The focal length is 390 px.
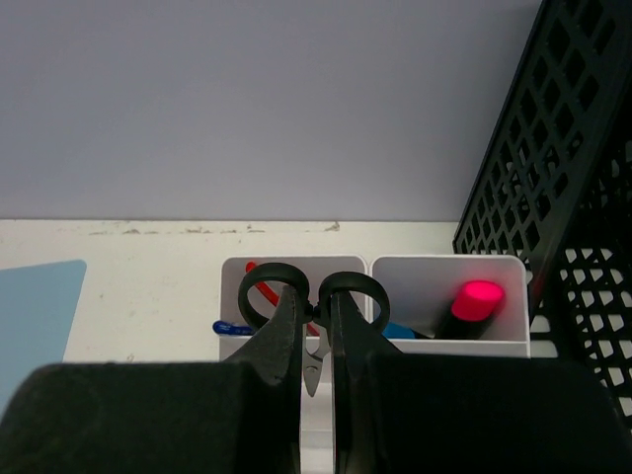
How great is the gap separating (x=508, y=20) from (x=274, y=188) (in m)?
0.238

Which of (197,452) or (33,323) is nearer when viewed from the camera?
(197,452)

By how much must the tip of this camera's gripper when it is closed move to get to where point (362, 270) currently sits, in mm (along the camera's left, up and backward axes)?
(-29, 4, -101)

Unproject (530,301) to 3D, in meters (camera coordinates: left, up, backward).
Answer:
(-0.127, -0.038, -0.234)

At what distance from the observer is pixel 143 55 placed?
279mm

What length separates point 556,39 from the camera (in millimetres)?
201

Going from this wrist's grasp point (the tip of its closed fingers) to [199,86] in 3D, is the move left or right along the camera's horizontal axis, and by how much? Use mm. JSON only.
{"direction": "left", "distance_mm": 91}

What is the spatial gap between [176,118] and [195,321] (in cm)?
18.8

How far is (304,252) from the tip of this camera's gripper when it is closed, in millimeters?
264

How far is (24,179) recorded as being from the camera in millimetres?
405

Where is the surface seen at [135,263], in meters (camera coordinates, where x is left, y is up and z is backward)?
(0.201, -0.025, -0.418)

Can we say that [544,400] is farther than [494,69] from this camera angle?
No

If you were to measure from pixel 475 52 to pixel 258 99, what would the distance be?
16.1cm

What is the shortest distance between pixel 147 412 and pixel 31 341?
0.445 m

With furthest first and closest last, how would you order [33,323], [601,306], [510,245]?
[33,323]
[601,306]
[510,245]

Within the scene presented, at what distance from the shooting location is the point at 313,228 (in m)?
0.427

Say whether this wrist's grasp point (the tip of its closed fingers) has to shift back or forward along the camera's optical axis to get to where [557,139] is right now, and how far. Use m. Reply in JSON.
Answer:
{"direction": "forward", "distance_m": 0.050}

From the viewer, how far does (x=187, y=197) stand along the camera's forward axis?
412 millimetres

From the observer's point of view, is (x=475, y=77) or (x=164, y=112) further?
(x=164, y=112)

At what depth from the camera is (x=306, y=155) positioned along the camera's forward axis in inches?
13.80

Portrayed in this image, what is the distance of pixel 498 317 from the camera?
269 millimetres

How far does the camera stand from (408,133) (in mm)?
322

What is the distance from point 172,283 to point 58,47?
8.85 inches

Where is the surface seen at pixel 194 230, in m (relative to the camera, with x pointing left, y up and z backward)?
(0.143, 0.010, -0.437)

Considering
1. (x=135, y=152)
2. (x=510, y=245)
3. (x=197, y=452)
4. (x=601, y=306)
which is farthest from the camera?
(x=135, y=152)

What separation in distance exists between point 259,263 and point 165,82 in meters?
0.163

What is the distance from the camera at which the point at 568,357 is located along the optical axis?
0.330 metres
